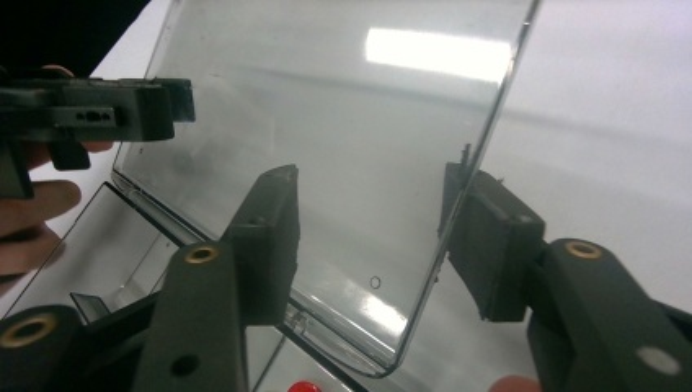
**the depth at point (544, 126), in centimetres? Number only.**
13.9

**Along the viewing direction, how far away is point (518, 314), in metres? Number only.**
0.075

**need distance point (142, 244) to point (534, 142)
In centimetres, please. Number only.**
21.3

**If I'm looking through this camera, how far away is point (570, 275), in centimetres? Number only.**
6.2

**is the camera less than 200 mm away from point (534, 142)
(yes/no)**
Yes

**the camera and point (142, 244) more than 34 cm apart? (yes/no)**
No

